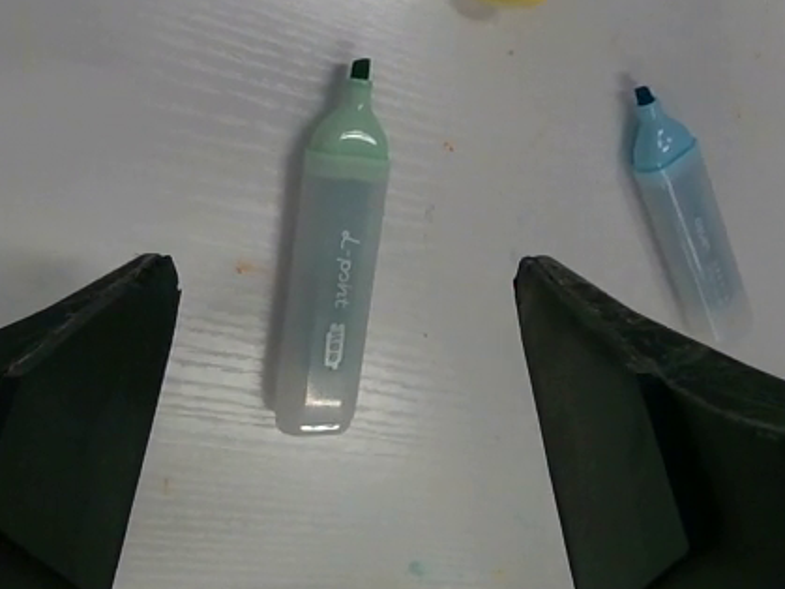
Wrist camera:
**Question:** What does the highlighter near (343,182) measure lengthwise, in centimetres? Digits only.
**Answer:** 10.3

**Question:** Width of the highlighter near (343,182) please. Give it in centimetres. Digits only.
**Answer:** 2.2

